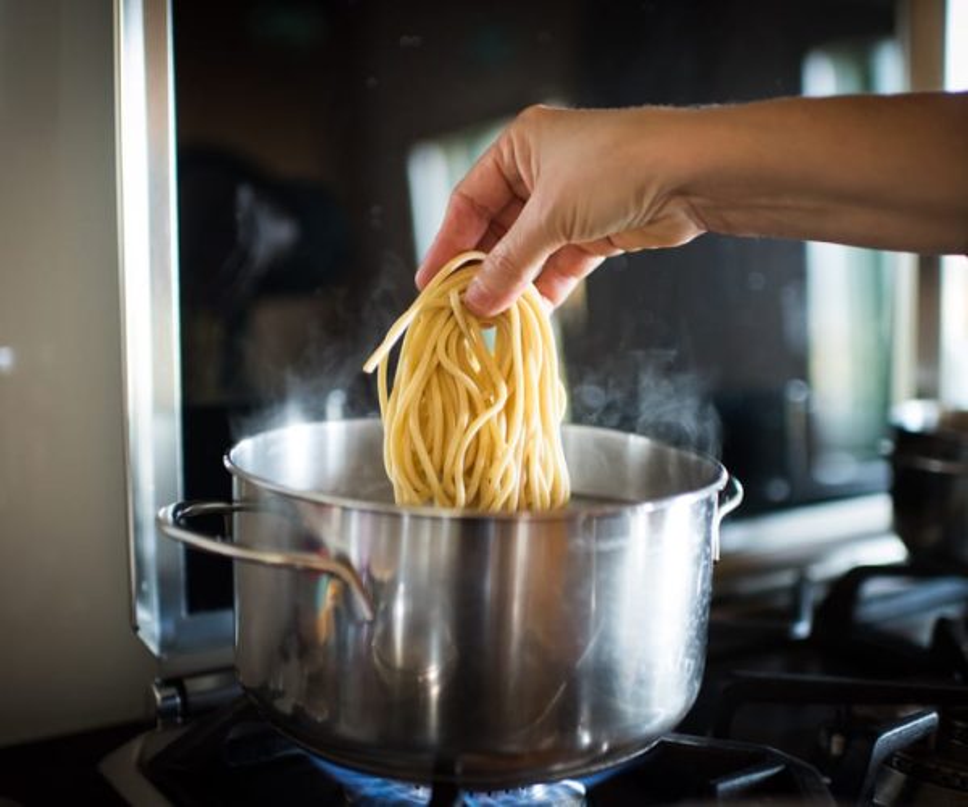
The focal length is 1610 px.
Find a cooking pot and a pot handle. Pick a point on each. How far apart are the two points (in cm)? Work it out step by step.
Cooking pot: pixel (468, 604), depth ≈ 70.8 cm
Pot handle: pixel (257, 556), depth ≈ 71.5 cm
Difference across the image ≈ 9.6 cm
Depth difference = 71.5 - 70.8 = 0.7 cm
Distance = √(difference across the image² + depth difference²) = √(9.6² + 0.7²) = 9.6 cm
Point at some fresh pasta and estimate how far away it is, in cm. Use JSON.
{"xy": [473, 401], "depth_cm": 87.0}
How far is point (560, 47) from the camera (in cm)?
104.3
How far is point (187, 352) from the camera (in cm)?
92.7
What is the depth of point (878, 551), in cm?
124.5
